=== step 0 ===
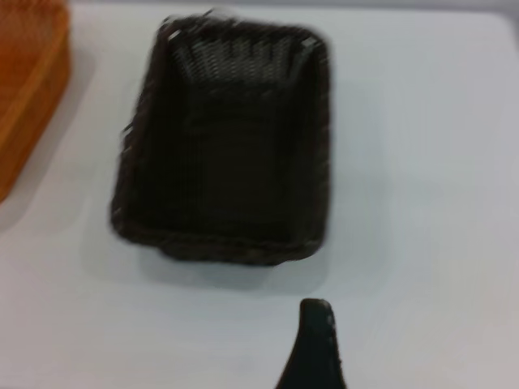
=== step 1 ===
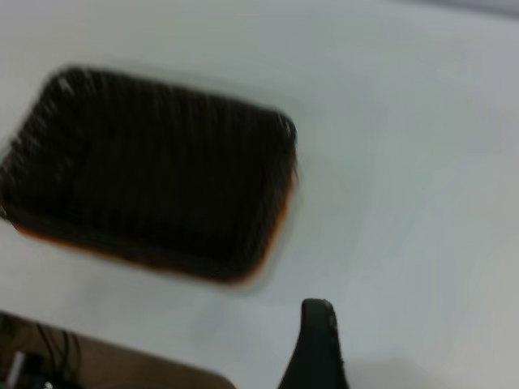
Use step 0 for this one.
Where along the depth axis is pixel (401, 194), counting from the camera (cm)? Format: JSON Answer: {"result_cm": 54.9}
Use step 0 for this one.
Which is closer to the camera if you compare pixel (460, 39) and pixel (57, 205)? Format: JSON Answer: {"result": "pixel (57, 205)"}
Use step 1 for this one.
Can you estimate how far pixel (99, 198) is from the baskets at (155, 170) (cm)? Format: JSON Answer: {"result_cm": 7.9}
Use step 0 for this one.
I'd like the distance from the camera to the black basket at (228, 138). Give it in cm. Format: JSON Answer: {"result_cm": 59.7}
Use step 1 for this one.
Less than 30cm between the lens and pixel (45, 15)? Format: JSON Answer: {"result": false}
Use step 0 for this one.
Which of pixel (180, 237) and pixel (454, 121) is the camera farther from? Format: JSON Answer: {"result": "pixel (454, 121)"}
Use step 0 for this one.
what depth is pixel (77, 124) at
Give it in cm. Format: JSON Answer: {"result_cm": 60.8}
